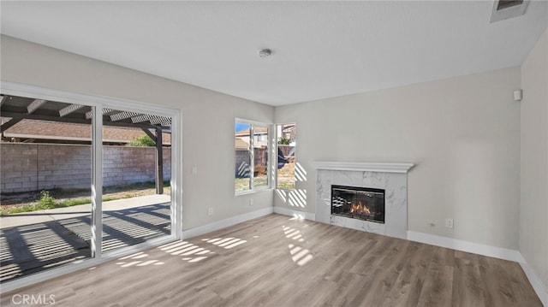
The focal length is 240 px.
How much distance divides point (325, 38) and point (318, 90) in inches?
74.3

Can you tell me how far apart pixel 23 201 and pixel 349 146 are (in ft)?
15.1

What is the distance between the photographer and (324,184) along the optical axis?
484 cm

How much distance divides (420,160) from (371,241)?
1.50 meters

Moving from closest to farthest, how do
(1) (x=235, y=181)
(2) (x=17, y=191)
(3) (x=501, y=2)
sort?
(3) (x=501, y=2), (2) (x=17, y=191), (1) (x=235, y=181)

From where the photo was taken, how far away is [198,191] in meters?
4.05

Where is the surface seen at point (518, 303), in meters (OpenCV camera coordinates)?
(2.26, 1.38, 2.23)

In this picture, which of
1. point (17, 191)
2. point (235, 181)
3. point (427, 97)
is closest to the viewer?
point (17, 191)

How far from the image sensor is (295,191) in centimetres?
531

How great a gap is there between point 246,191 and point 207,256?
1950mm

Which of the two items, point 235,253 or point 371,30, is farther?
point 235,253

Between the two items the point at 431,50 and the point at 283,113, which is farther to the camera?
the point at 283,113

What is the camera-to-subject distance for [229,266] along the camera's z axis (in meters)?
2.93

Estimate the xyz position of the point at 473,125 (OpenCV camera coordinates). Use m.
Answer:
(2.78, -0.39, 3.37)

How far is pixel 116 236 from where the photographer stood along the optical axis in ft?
10.8

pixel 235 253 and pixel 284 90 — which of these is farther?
pixel 284 90

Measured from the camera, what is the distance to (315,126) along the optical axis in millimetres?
5012

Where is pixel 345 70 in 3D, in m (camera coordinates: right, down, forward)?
(0.96, -1.11, 3.25)

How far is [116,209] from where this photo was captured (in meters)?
3.31

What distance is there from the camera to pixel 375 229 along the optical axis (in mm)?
4195

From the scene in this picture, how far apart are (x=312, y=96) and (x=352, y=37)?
91.1 inches

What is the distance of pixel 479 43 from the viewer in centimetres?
246

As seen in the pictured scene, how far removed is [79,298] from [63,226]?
3.47ft
